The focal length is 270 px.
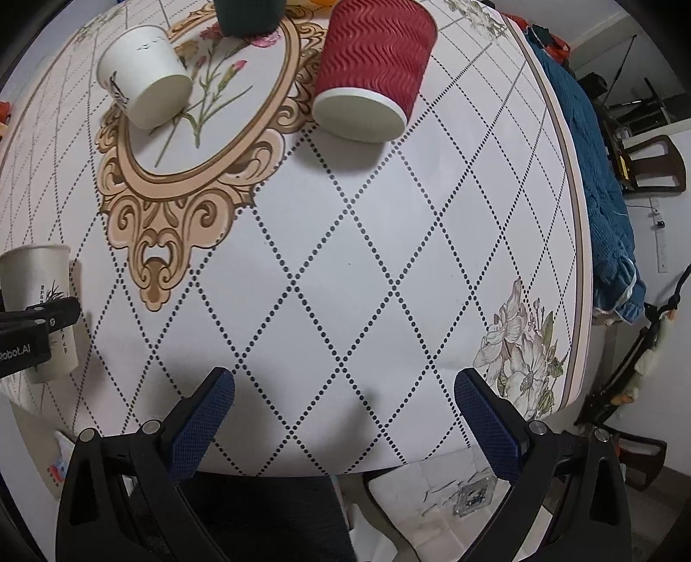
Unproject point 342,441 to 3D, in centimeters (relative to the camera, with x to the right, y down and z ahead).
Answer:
(0.0, 10.9, 17.6)

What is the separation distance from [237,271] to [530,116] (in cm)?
35.8

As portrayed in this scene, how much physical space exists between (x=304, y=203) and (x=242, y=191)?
44mm

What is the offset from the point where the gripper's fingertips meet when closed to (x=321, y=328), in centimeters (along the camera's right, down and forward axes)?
(-1.5, -1.4, 4.3)

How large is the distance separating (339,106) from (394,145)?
0.213 feet

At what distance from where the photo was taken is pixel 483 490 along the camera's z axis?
1.735 ft

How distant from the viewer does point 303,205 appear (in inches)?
6.61

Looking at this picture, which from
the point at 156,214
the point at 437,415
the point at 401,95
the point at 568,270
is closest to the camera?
the point at 401,95

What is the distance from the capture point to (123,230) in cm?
14.5

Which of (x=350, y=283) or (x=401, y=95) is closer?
(x=401, y=95)

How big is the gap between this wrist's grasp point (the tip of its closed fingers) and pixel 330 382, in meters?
0.051

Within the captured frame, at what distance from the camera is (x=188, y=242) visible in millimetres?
155

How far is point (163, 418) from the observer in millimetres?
153

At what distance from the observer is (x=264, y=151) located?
0.162 metres

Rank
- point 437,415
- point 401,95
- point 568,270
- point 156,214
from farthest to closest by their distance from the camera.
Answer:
1. point 568,270
2. point 437,415
3. point 156,214
4. point 401,95

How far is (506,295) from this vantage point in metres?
0.198

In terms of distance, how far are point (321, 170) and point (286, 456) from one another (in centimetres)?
20.7

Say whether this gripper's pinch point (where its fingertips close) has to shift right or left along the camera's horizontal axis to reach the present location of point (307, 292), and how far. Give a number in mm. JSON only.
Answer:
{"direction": "left", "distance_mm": 24}

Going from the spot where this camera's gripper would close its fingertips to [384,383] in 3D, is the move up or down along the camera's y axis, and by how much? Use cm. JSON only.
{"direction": "down", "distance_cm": 2.7}

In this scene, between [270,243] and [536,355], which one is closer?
[270,243]

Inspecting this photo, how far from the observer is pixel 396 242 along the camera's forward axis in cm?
17.9

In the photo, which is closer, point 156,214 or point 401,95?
point 401,95

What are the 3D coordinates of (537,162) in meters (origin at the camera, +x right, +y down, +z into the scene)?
(0.212, -0.142, 0.206)

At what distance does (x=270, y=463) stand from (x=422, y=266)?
0.185m

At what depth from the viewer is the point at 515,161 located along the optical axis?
0.199 m

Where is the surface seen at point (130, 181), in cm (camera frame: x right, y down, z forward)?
(-16.4, -8.7, 14.3)

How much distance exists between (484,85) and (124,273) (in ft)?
1.259
